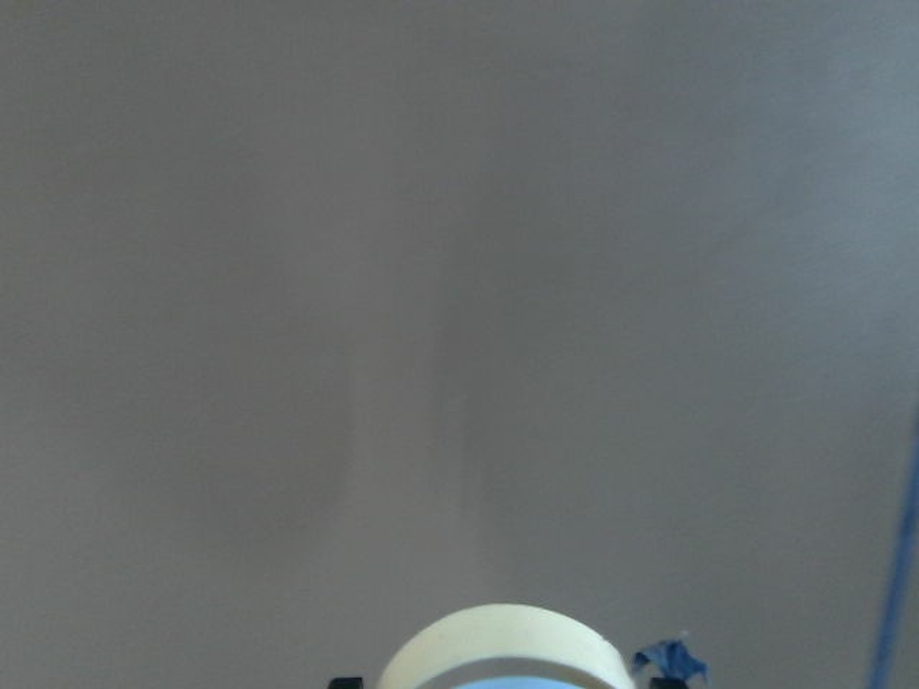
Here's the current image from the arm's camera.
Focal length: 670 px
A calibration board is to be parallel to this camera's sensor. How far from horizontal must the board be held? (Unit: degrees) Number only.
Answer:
17
